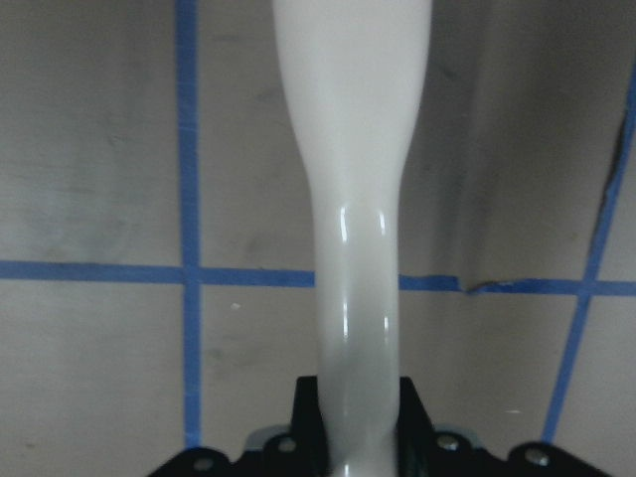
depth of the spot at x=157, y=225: 23.7 cm.
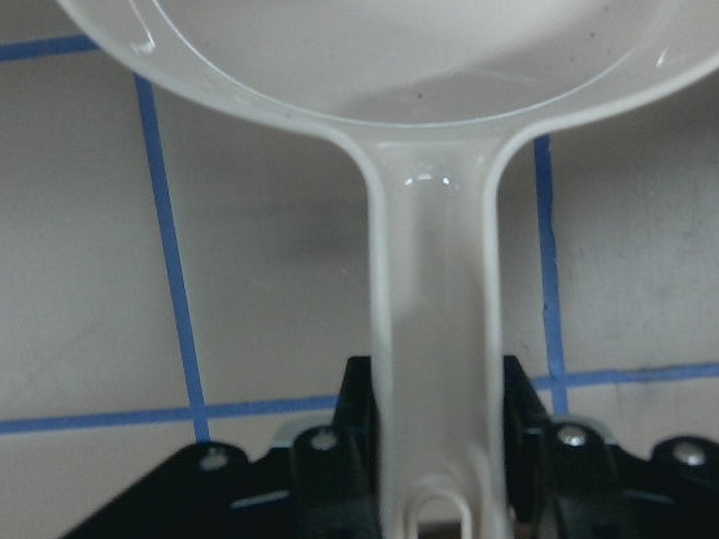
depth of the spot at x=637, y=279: 37.4 cm.
